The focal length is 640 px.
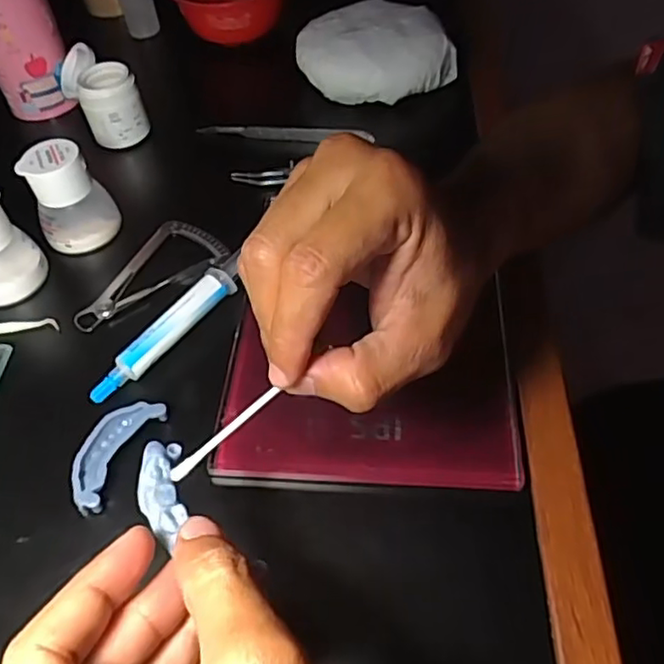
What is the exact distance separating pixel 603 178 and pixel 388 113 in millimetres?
185

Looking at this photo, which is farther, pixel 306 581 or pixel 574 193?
pixel 574 193

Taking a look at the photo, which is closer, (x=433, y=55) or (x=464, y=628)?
(x=464, y=628)

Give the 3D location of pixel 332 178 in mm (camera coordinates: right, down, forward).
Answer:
(0, -55, 228)

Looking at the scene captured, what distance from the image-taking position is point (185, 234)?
1.389 ft

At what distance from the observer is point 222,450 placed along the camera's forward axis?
31.5 cm

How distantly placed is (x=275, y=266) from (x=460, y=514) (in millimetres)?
152

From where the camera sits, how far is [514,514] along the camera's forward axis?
0.294 meters

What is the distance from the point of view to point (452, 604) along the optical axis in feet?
0.910

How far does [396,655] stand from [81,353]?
0.233 m

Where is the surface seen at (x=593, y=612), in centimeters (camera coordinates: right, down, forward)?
(10.5, 11.3, 26.7)

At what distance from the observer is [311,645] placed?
26.9 cm

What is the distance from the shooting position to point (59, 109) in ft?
1.724

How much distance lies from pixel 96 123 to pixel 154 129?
0.147ft

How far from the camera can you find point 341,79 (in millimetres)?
470

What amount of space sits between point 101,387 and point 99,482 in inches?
2.21

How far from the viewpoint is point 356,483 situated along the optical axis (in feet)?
1.015

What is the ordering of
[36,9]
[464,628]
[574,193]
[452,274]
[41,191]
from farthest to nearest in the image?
1. [36,9]
2. [41,191]
3. [574,193]
4. [464,628]
5. [452,274]

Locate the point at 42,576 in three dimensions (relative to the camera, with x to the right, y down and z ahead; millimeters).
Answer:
(-133, 112, 292)

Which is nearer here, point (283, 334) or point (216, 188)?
point (283, 334)

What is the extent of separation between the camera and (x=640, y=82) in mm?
389

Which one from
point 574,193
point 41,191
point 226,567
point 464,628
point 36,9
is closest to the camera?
point 226,567
